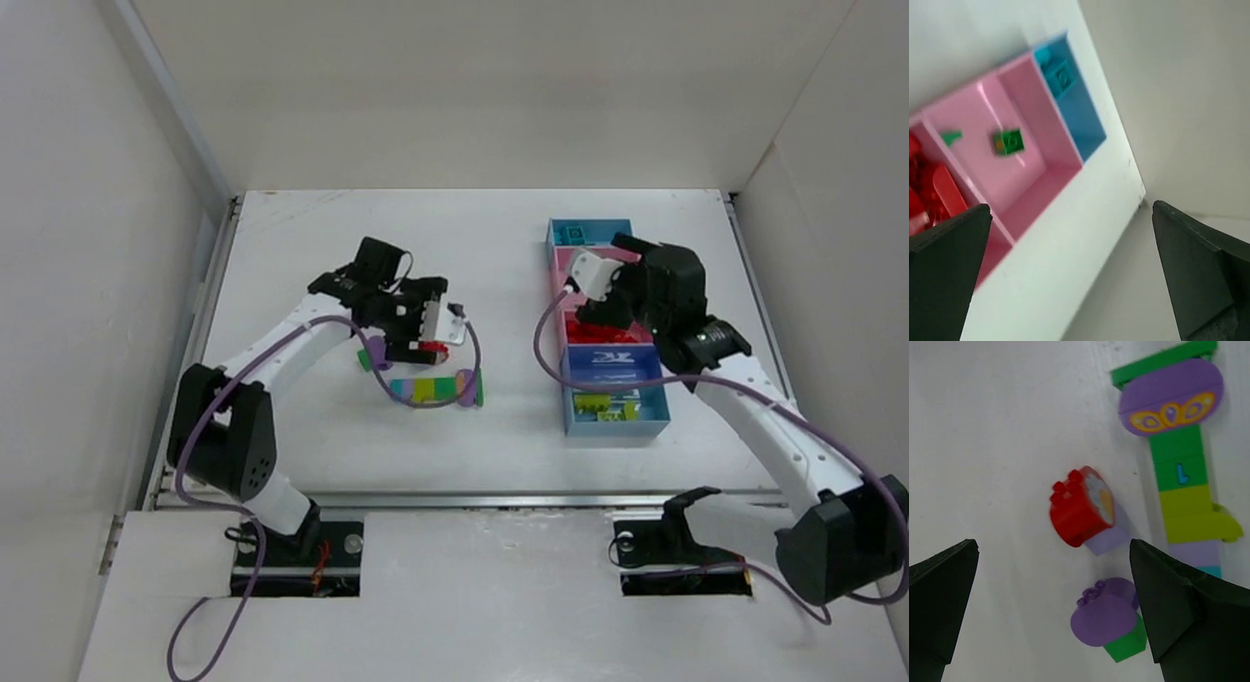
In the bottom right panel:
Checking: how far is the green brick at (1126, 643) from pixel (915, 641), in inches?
approximately 7.2 inches

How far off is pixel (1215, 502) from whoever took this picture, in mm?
approximately 213 millimetres

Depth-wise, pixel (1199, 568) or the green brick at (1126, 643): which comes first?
pixel (1199, 568)

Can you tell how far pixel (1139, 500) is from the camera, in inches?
approximately 9.1 inches

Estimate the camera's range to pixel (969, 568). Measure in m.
approximately 0.135 metres

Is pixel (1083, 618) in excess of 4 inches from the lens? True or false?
true

